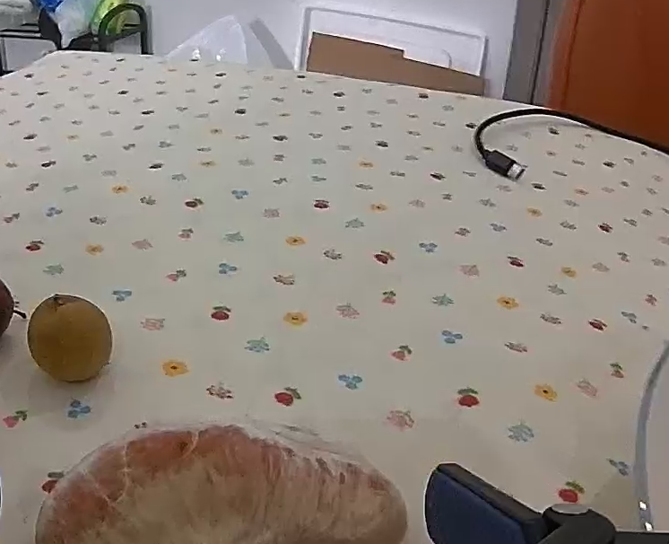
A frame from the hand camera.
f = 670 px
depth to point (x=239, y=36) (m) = 1.560
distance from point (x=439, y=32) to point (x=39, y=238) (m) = 1.479
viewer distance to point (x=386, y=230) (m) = 0.287
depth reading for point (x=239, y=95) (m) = 0.423
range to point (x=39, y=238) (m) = 0.261
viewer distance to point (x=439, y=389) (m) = 0.209
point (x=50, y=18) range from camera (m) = 1.674
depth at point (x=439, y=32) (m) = 1.567
